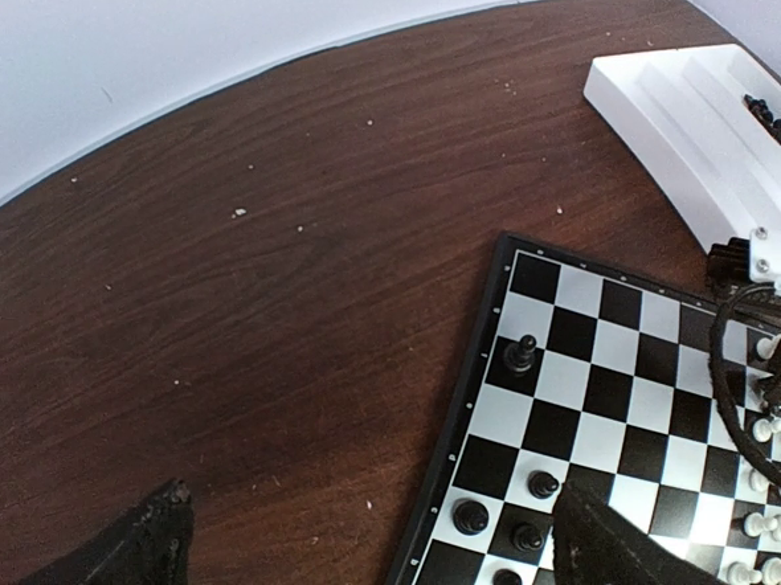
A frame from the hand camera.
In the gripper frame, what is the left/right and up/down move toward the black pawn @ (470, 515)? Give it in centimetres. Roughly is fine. 5 centimetres to the right / 12 centimetres down
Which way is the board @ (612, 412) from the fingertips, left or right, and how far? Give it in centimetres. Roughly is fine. 14 centimetres to the right
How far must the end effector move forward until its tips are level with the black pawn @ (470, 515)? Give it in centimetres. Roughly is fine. 8 centimetres
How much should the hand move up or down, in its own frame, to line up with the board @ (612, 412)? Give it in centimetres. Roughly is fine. 8 centimetres down
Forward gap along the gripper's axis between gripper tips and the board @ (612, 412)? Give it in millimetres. 120 millimetres
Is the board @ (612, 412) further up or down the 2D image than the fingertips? up
